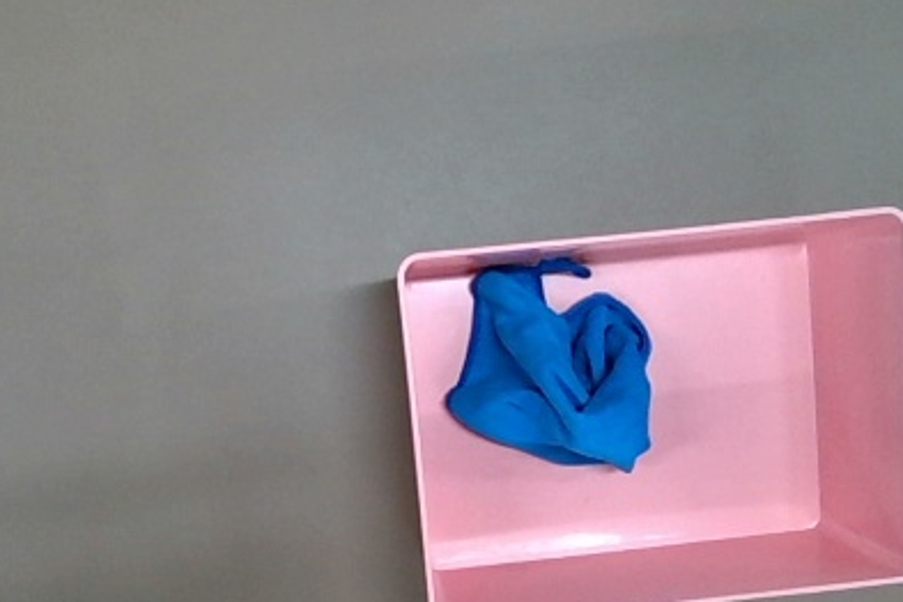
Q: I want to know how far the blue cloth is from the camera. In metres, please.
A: 0.587
